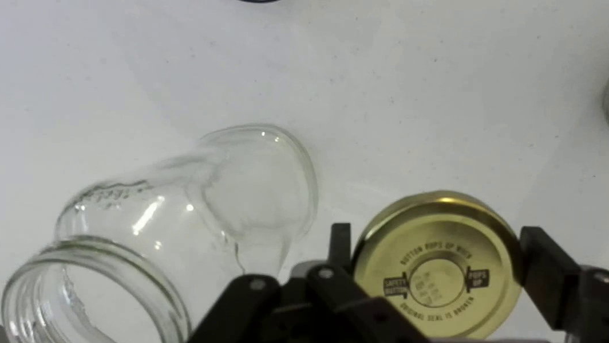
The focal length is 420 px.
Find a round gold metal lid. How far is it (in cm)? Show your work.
Pixel: (437, 281)
Edges: (378, 214), (511, 310)
Apparent size = √((511 - 378)² + (310 - 214)²) = 164 px
Real size ≈ 6.5 cm
Distance = focal length × real size / apparent size = 420 × 6.5 / 164 = 16.6 cm
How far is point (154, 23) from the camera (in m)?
0.271
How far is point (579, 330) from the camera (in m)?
0.095
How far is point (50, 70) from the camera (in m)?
0.291
